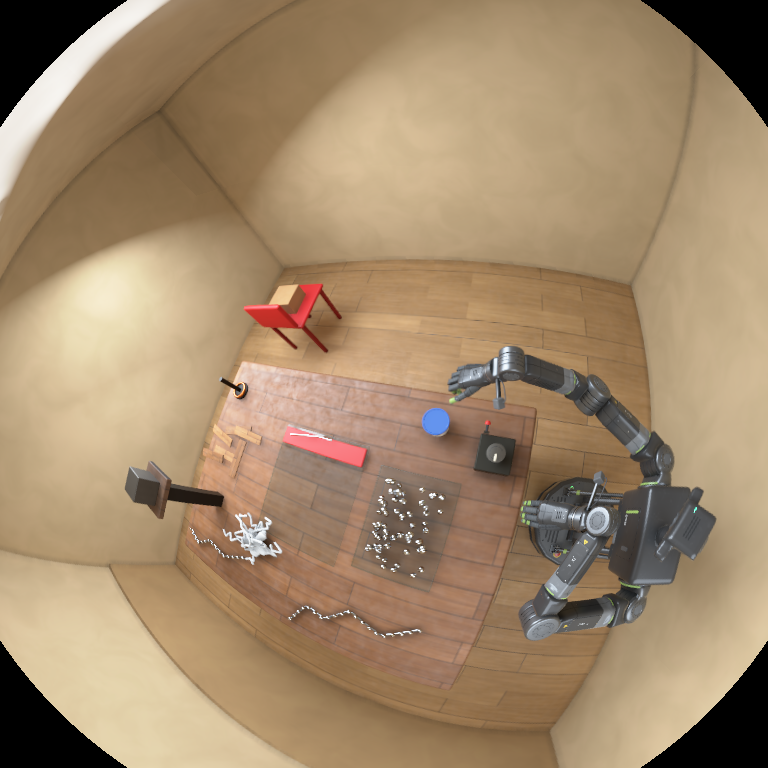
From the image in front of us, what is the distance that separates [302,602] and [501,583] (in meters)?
1.189

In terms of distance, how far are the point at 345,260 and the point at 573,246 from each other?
2289mm

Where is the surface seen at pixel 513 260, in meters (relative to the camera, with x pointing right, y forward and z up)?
(1.167, 2.154, 1.113)

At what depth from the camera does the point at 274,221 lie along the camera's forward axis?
7.996 ft

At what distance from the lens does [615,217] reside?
1291 mm

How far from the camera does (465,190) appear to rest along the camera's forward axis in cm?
167.0

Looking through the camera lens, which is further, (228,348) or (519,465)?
(228,348)

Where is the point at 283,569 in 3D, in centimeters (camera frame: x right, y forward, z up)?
(-47.1, 104.4, -86.9)

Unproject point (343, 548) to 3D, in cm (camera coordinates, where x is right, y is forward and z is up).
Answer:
(-17.0, 102.1, -69.1)

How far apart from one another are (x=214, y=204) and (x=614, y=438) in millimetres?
3989

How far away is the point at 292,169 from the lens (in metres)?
1.786

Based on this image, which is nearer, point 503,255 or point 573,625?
point 573,625

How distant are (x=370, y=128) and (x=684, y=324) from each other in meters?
2.453

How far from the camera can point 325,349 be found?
7.766 feet

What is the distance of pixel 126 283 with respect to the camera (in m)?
1.468

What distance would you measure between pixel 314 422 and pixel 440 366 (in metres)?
1.096

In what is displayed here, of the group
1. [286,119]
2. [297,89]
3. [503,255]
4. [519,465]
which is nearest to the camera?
[519,465]

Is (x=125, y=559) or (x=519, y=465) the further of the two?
(x=125, y=559)

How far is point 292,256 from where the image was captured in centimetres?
295.7

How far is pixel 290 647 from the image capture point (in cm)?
143.2

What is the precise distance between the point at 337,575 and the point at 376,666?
19.00 inches

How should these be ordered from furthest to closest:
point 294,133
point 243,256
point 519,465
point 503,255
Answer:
point 243,256, point 503,255, point 294,133, point 519,465

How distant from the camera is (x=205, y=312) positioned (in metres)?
2.308
